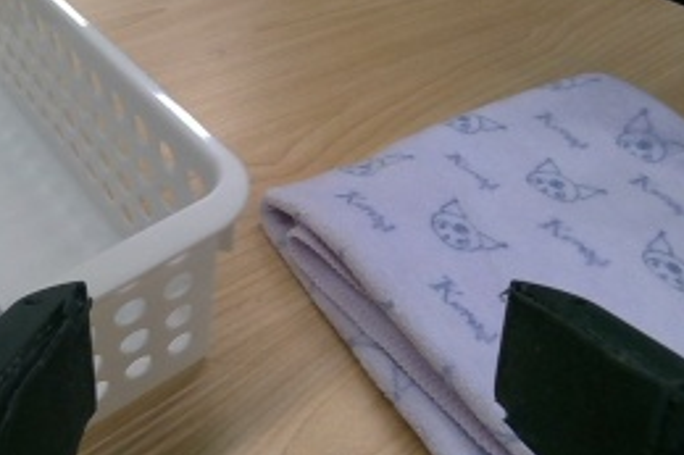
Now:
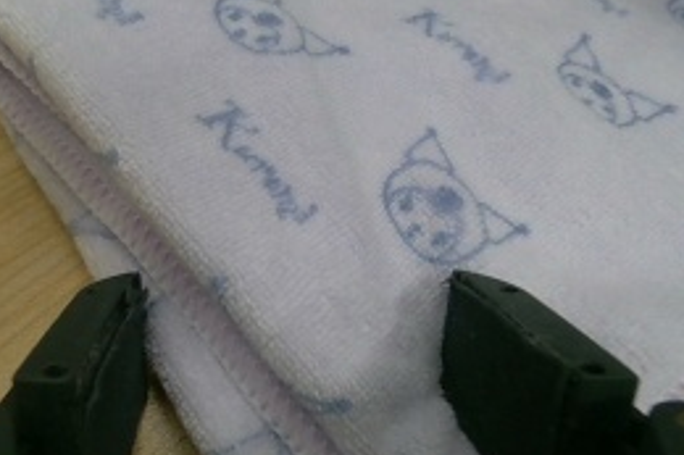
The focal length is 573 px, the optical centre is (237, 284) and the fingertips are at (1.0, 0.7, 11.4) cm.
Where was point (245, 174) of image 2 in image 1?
[458, 317]
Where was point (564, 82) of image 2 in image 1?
[646, 264]
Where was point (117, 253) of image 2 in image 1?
[382, 357]
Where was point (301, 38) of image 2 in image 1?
[480, 239]
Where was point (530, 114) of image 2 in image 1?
[623, 286]
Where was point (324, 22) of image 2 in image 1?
[491, 227]
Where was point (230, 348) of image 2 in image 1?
[456, 409]
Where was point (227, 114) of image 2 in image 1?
[444, 284]
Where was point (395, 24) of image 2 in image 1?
[534, 229]
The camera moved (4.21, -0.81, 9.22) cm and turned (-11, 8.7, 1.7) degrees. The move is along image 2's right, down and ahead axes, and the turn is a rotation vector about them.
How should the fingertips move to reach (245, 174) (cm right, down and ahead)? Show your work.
In image 1: (458, 317)
Lens distortion: small
Corrected for the turn = (458, 317) rotated by (11, -8.7, -1.7) degrees = (363, 202)
Shift in x = 363 - 245 = 118 px
Pixels from centre = 363 - 237 = 126 px
Depth = (focal length × move right - pixels from centre × move ahead) / shift = (573 × 4.21 - 126 × 9.22) / 118 = (2412.33 - 1161.72) / 118 = 1250.61 / 118 = 10.6 cm
Right of the camera = (x - centre x) × depth / focal length = (245 - 237) × 10.6 / 573 = 0.1 cm
Down from the camera = (y - centre y) × depth / focal length = (174 - 284) × 10.6 / 573 = -2.0 cm
Offset = (right, down, depth) - fingertips = (0.1, -2.0, 10.6) - (1.0, 0.7, 11.4) = (-0.9, -2.7, -0.8) cm
Is that point where the fingertips would close? no
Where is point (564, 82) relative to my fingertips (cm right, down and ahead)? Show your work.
In image 1: (646, 264)
Lens distortion: small
Corrected for the turn = (646, 264) rotated by (11, -8.7, -1.7) degrees = (533, 148)
Shift in y = 148 - 82 = 66 px
Pixels from centre = 148 - 284 = -136 px
Depth = (focal length × move down - pixels from centre × move ahead) / shift = (573 × (-0.81) - (-136) × 9.22) / 66 = (-464.13 - (-1253.92)) / 66 = 789.79 / 66 = 12.0 cm
Right of the camera = (x - centre x) × depth / focal length = (564 - 237) × 12.0 / 573 = 6.8 cm
Down from the camera = (y - centre y) × depth / focal length = (82 - 284) × 12.0 / 573 = -4.2 cm
Offset = (right, down, depth) - fingertips = (6.8, -4.2, 12.0) - (1.0, 0.7, 11.4) = (5.8, -4.9, 0.6) cm
Is that point where the fingertips would close? no
